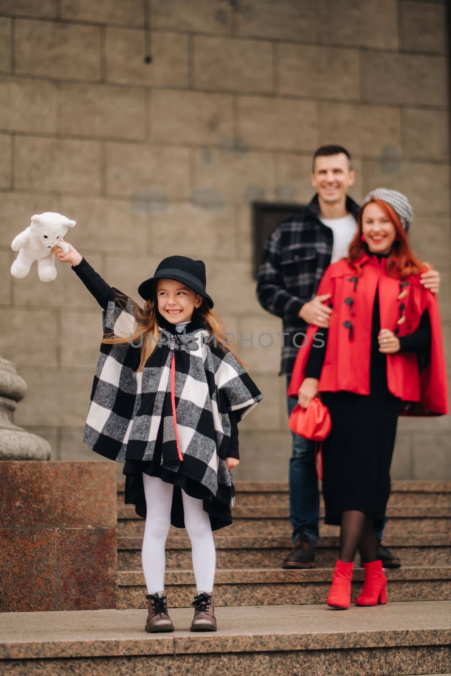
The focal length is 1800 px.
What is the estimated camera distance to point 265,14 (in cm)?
1721

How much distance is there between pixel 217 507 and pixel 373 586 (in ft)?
4.97

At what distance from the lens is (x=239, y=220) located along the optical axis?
16802 mm

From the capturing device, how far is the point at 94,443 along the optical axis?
7894 millimetres

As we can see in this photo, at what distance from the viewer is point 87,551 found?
8.87 m

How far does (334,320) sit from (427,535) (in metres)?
1.97

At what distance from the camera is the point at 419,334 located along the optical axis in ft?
30.5

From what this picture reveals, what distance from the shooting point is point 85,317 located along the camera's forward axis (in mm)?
15962

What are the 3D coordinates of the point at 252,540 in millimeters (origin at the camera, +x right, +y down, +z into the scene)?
(150, 1142, 10146)

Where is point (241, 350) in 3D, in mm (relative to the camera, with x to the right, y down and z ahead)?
(151, 114, 16512)

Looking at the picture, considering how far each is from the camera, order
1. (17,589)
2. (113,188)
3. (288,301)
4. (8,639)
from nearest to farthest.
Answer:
(8,639)
(17,589)
(288,301)
(113,188)

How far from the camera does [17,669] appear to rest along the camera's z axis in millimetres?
6797

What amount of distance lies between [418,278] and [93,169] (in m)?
7.20

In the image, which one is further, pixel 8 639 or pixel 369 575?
pixel 369 575

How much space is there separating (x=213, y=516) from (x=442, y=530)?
3773mm

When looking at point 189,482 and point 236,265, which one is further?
point 236,265

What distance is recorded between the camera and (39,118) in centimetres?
1608

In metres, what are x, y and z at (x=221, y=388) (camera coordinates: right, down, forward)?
(-0.02, 0.22, 7.97)

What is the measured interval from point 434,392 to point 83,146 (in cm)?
748

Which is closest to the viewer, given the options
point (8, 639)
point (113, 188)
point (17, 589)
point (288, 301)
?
point (8, 639)

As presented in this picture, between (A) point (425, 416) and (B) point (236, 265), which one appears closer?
(A) point (425, 416)

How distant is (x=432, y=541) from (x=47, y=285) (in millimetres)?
6093

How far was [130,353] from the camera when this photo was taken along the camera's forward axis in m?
8.10
